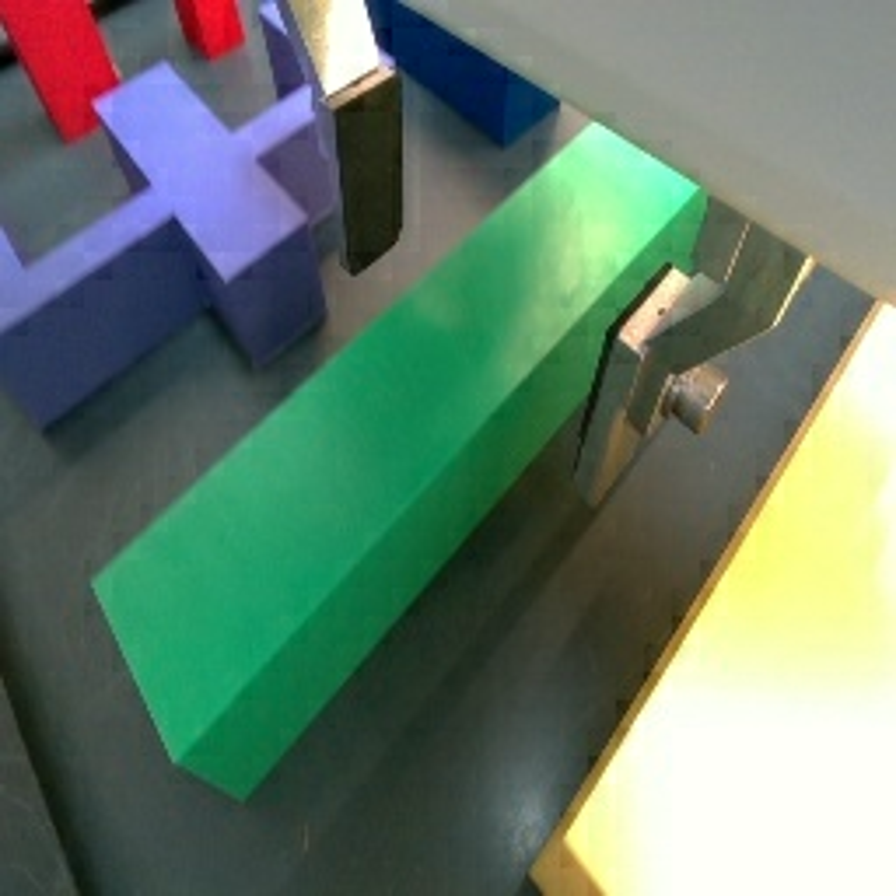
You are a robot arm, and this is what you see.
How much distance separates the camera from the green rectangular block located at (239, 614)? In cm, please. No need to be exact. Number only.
11
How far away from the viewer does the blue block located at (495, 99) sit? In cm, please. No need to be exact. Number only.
22
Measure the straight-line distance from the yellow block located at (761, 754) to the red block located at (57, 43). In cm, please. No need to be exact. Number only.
30
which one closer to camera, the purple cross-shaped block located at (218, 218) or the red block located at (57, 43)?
purple cross-shaped block
